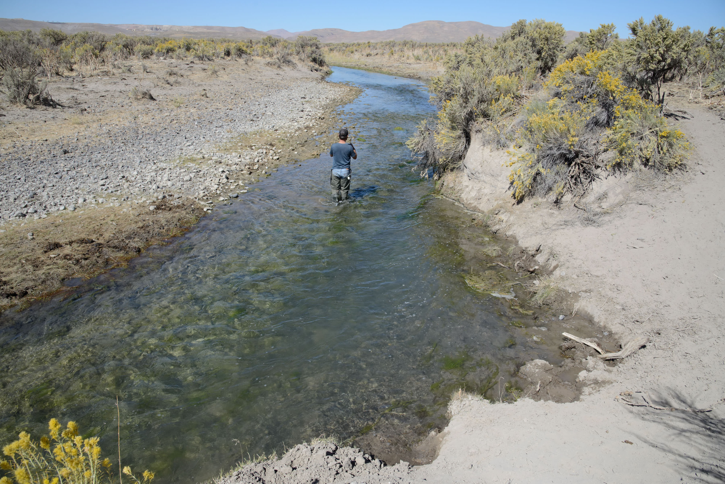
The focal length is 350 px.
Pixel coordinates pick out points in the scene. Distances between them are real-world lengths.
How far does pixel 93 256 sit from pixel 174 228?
152cm

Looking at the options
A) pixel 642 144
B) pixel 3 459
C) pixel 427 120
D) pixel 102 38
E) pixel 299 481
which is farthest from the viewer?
pixel 102 38

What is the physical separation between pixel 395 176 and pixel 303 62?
32.8 meters

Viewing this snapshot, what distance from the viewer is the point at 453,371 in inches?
172

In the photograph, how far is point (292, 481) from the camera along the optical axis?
111 inches

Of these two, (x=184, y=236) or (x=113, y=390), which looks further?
(x=184, y=236)

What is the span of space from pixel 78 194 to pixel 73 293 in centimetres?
363

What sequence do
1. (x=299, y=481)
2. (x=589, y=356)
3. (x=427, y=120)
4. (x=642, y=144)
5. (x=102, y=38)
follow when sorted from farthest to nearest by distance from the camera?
1. (x=102, y=38)
2. (x=427, y=120)
3. (x=642, y=144)
4. (x=589, y=356)
5. (x=299, y=481)

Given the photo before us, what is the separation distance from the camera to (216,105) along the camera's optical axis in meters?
17.4

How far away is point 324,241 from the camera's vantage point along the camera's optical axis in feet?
24.4

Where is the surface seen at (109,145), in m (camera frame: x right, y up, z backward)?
(-7.87, 3.02, -11.02)

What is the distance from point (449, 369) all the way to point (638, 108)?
21.2ft

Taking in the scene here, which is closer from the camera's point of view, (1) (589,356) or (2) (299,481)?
(2) (299,481)

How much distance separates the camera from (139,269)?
6254mm

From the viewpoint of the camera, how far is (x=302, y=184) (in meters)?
10.4

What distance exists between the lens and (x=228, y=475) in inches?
118

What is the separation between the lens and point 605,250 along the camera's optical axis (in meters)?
5.80

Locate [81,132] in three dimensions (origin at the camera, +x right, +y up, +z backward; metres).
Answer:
(-9.42, 3.68, -11.88)

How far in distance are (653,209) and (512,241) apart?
2290 mm

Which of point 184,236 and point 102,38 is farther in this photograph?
point 102,38

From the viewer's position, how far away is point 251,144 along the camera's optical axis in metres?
12.9

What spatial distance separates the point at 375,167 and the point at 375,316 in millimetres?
7612

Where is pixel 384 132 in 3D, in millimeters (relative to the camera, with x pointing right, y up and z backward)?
(1031, 5063, -16438)
